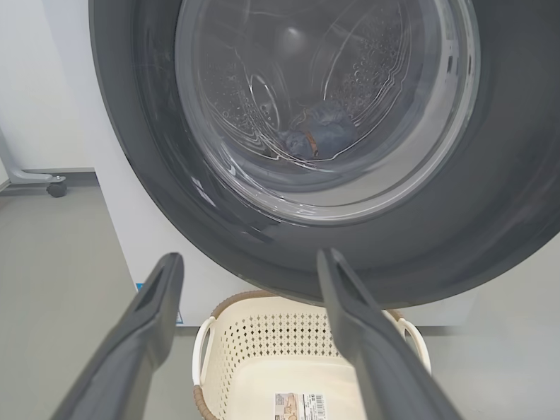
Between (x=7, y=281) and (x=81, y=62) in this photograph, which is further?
(x=7, y=281)

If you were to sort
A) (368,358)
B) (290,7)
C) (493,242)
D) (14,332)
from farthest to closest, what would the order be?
(14,332) → (290,7) → (493,242) → (368,358)

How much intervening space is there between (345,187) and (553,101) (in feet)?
0.822

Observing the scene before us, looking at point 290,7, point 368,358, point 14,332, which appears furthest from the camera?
point 14,332

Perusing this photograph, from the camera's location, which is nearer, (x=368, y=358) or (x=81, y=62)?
(x=368, y=358)

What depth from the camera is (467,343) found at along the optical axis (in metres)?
0.647

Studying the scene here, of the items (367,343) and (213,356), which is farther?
(213,356)

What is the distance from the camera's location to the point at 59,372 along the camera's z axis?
0.559m

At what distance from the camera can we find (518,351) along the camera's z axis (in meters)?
0.635

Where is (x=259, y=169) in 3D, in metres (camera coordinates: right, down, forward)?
(-0.029, -0.057, 0.489)

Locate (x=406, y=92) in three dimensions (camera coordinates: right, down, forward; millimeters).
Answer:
(149, -139, 427)

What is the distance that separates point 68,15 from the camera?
360mm

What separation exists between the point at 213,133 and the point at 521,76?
324 millimetres

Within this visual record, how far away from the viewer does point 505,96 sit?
28.1 cm

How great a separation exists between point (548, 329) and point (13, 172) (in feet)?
4.818

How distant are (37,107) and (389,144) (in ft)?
3.293

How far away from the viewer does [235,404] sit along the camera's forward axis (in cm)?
52.2

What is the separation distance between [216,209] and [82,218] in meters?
0.728

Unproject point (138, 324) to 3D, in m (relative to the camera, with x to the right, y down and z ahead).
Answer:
(-0.033, 0.027, 0.077)

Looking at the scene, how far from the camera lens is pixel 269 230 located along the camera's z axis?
0.445m

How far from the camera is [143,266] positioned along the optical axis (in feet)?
1.822

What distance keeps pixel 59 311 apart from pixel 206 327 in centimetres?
41.8

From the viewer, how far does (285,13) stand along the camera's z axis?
0.412m
